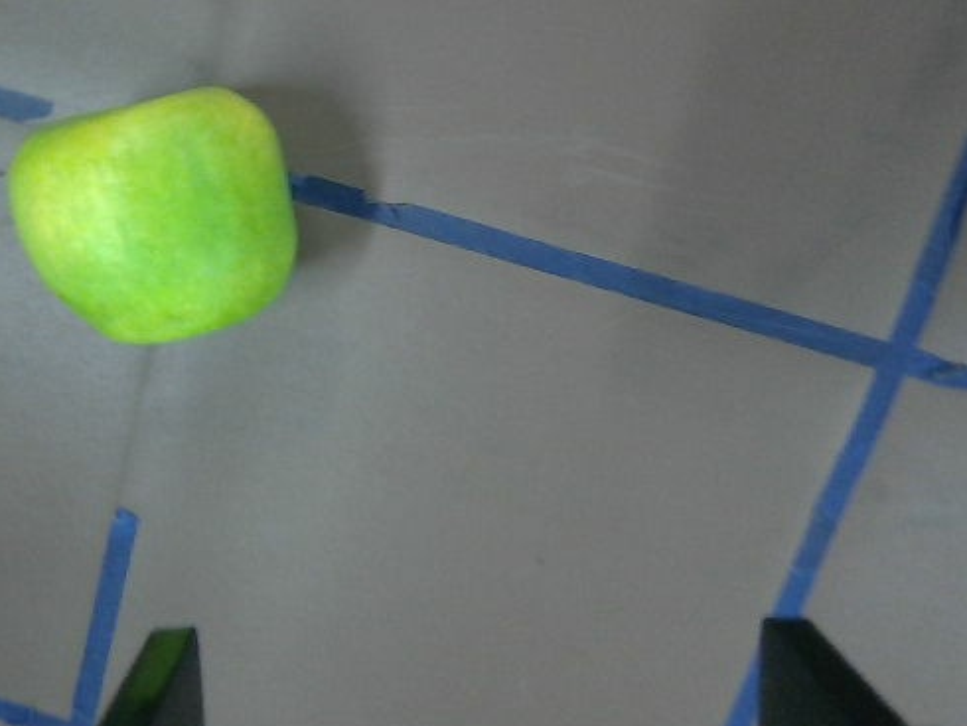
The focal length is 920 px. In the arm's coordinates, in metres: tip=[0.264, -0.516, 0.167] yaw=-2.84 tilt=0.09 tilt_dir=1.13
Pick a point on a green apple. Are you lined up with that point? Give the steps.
Green apple: at (150, 206)
Going straight down, the gripper lands at: (469, 390)
Gap right in the picture ≈ -0.089 m
Gap up in the picture ≈ 0.072 m
Picture right, in the arm's axes = (cos(yaw), sin(yaw)) = (cos(-2.84), sin(-2.84)) = (-0.955, -0.297)
Picture up, in the arm's axes = (-sin(yaw), cos(yaw)) = (0.297, -0.955)
Move = gap right × picture right + gap up × picture up = -0.089 × (-0.955, -0.297) + 0.072 × (0.297, -0.955) = (0.106, -0.042) m
Goal = tip + move = (0.264, -0.516) + (0.106, -0.042) = (0.370, -0.558) m
Length of the move = √(0.106² + (-0.042)²) = 0.114 m
Lined up (within 0.02 m)? 0.114 ≥ 0.02, so no
